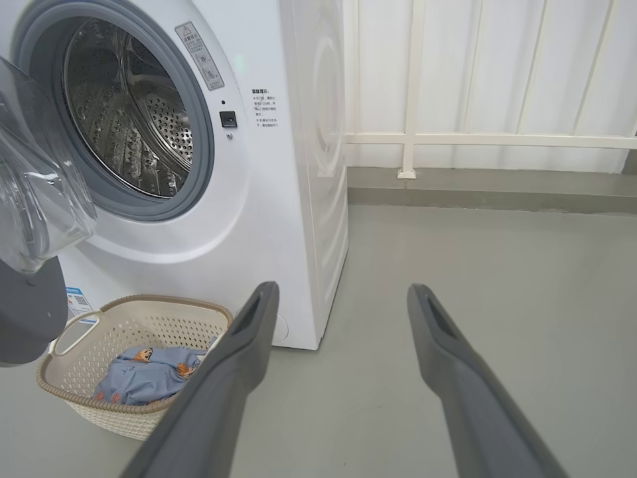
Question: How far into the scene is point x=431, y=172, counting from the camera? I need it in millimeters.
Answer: 1300 mm

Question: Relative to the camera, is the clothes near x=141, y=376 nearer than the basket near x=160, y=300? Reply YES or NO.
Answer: YES

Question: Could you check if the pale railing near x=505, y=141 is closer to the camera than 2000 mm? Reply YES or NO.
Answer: YES

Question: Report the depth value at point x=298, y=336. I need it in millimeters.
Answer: 629 mm

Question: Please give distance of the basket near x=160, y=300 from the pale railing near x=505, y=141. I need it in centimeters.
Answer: 116.0 cm

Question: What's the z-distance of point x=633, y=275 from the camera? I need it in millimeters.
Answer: 777 mm

